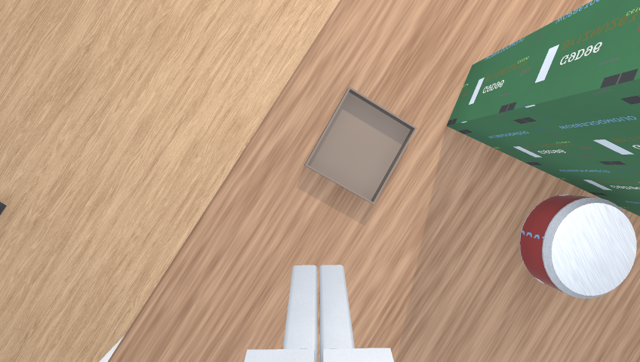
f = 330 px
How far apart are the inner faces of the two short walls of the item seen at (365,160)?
about 7.0 cm
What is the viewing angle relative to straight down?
about 7°
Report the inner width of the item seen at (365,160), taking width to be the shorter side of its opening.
about 6.3 cm
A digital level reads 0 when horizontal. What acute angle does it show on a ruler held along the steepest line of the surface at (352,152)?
about 0°
